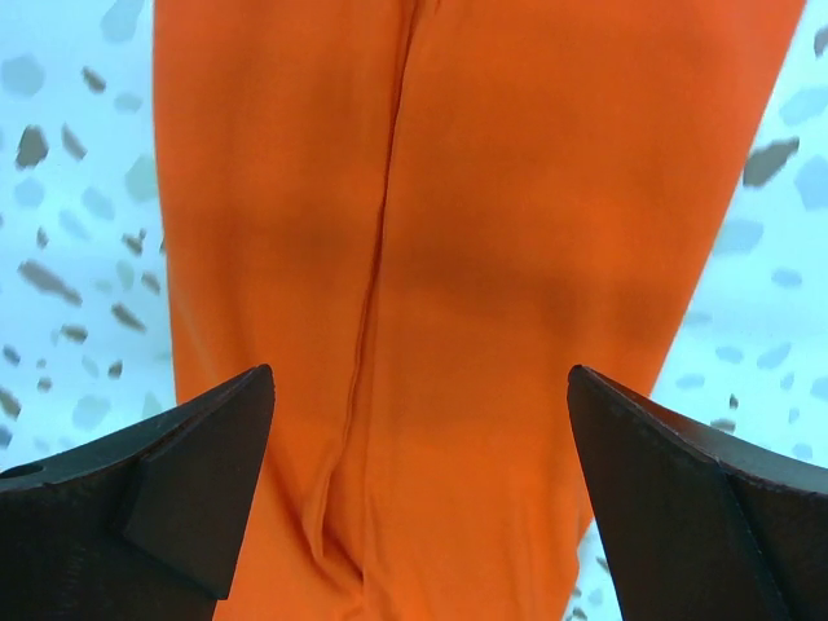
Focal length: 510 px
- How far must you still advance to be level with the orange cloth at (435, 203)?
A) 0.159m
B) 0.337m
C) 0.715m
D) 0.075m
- D
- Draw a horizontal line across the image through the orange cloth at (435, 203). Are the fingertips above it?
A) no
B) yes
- A
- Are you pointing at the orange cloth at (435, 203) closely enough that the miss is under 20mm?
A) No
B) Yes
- B
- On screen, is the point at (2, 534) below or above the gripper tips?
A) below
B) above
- A
